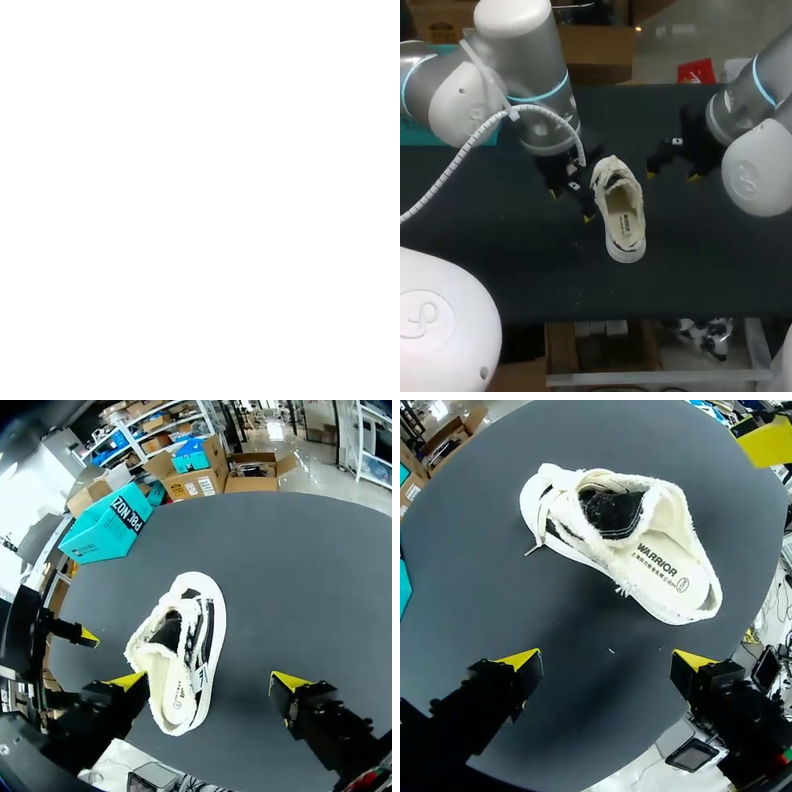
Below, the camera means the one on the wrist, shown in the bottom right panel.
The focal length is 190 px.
**Question:** which of the spot at pixel <696, 608> and the spot at pixel <735, 708> does the camera see from farther away
**Answer:** The spot at pixel <696, 608>

**Question:** Could you estimate how far the spot at pixel <563, 666> is from the camera?
**Answer:** Approx. 8.1 inches

**Question:** Is the gap between the camera and the spot at pixel <545, 485> smaller than 3.2 inches? (yes/no)
**Answer:** No

**Question:** Tell me which of the spot at pixel <581, 485> and the spot at pixel <727, 568> sits nearer to the lens.
**Answer:** The spot at pixel <581, 485>

